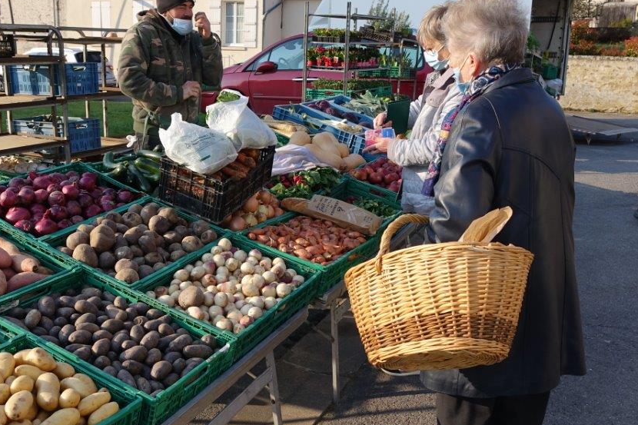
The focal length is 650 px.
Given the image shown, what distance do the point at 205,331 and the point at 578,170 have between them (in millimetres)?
8943

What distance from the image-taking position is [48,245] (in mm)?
3090

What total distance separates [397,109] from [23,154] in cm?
385

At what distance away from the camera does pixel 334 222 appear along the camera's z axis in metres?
4.00

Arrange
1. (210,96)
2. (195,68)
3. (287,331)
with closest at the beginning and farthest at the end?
1. (287,331)
2. (195,68)
3. (210,96)

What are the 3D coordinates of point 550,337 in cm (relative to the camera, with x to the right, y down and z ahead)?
(79, 42, 226)

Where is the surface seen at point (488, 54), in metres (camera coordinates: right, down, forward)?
(0.58, -0.54, 2.25)

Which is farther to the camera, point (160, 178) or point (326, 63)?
point (326, 63)

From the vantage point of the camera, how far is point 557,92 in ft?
38.5

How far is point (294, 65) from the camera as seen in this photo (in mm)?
10167

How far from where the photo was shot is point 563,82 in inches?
531

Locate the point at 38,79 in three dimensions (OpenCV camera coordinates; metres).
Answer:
(-2.64, -1.25, 6.06)

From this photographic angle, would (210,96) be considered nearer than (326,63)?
No

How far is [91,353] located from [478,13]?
71.2 inches

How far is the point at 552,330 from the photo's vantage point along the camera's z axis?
2267mm

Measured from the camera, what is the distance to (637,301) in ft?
17.0

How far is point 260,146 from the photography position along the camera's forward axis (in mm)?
3785

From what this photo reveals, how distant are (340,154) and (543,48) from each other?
10.5m

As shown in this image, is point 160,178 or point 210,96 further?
point 210,96

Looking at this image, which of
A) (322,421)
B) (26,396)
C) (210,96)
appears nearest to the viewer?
(26,396)

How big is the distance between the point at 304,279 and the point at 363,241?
26.5 inches

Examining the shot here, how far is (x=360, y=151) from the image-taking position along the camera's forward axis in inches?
220

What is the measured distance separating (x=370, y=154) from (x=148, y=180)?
241cm
